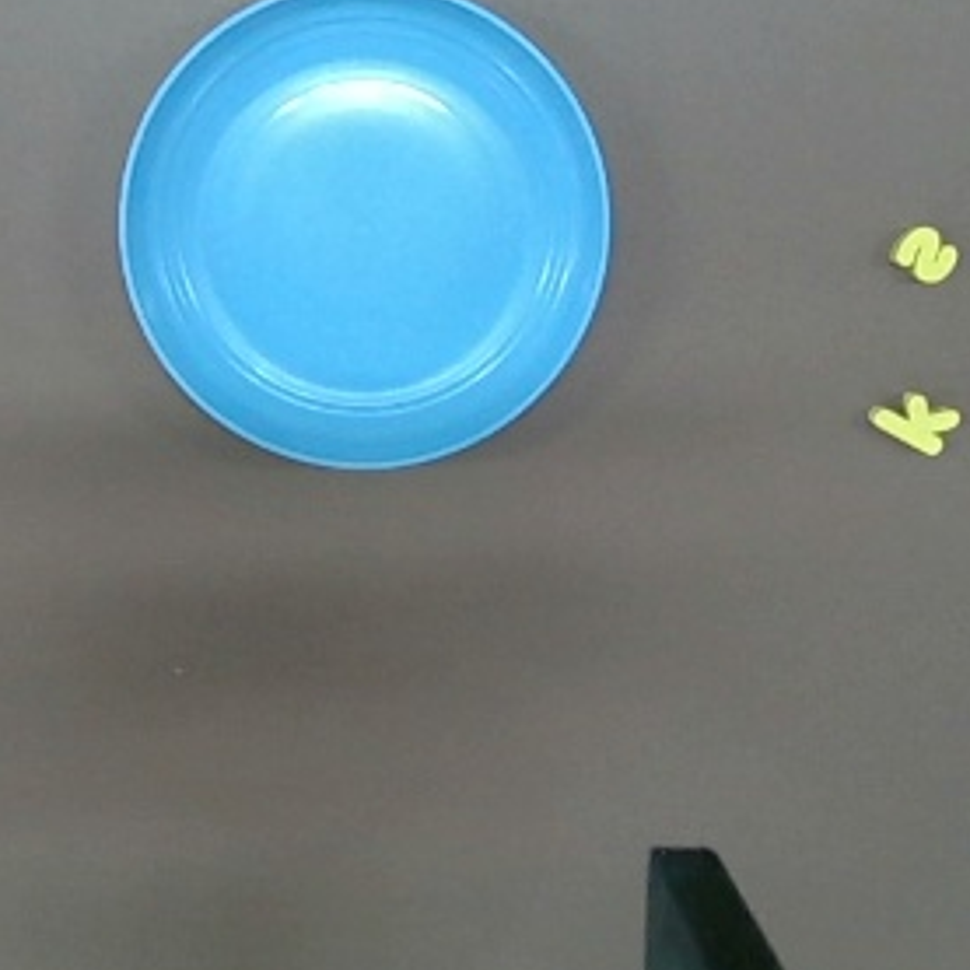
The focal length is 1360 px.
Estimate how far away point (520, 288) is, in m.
0.564
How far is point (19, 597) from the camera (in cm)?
60.0
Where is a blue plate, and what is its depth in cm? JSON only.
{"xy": [369, 173], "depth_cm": 55.8}
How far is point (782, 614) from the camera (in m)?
0.602
